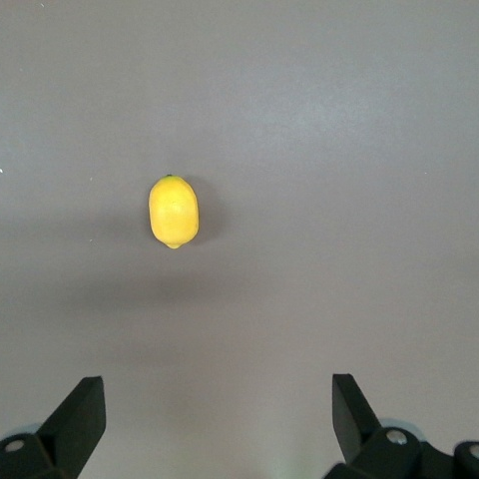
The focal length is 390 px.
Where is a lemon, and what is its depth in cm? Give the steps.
Position in the image: (174, 210)
Edge pixels: (170, 174), (176, 247)
Size in the image = √((176 - 170)² + (247 - 174)²) = 73 px
True size ≈ 9.1 cm
Distance = focal length · true size / size in the image = 390 · 9.1 / 73 = 48.6 cm
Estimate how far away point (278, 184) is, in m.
0.515
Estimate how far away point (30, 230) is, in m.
0.526
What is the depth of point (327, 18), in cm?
47.3
